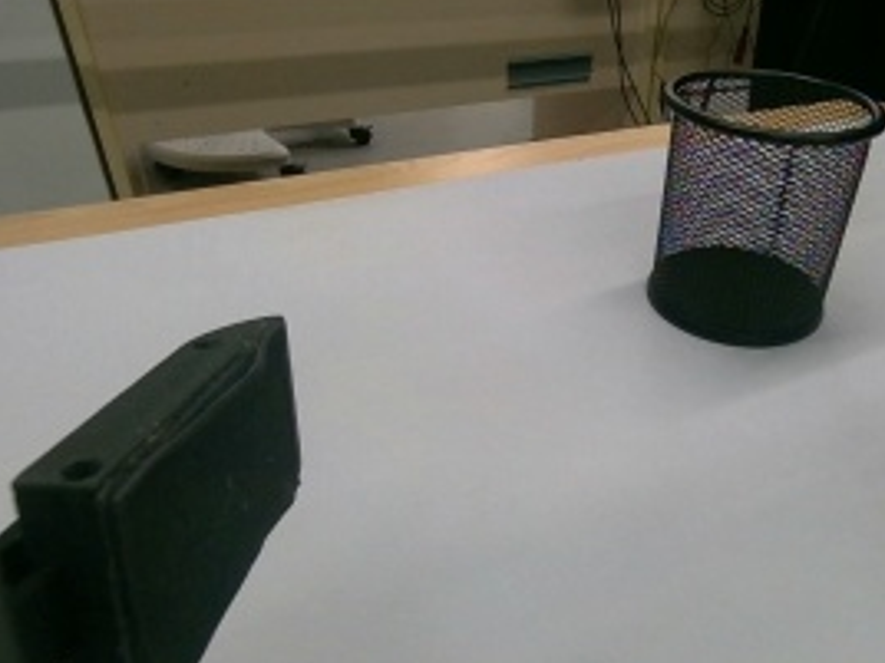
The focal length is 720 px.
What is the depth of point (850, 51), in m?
1.398
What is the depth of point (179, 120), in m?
1.320
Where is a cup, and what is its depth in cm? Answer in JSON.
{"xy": [724, 262], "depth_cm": 30.1}
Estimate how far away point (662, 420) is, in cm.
27.0
